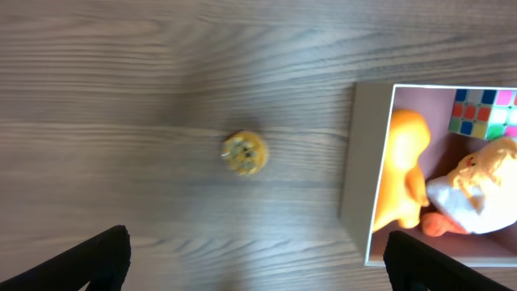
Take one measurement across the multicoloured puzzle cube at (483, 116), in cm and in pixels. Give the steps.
Actual size ≈ 5.5 cm
Edge pixels: (483, 90), (483, 138)
Size in the image = 138 - 90 = 48 px
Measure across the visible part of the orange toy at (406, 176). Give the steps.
Actual size ≈ 13.5 cm
Edge pixels: (399, 225), (417, 112)
Size in the image = √((417 - 399)² + (225 - 112)²) = 114 px
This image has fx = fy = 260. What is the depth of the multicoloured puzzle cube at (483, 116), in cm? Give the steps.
Depth = focal length × actual size / size in the image = 260 × 5.5 / 48 = 29.8 cm
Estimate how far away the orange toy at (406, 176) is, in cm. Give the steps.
Depth = focal length × actual size / size in the image = 260 × 13.5 / 114 = 30.8 cm
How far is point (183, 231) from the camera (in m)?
0.37
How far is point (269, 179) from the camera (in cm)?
35.4
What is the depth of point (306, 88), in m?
0.33
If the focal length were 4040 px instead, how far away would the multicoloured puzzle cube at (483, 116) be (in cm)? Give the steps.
Depth = focal length × actual size / size in the image = 4040 × 5.5 / 48 = 462.9 cm
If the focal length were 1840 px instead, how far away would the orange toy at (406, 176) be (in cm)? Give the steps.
Depth = focal length × actual size / size in the image = 1840 × 13.5 / 114 = 217.9 cm
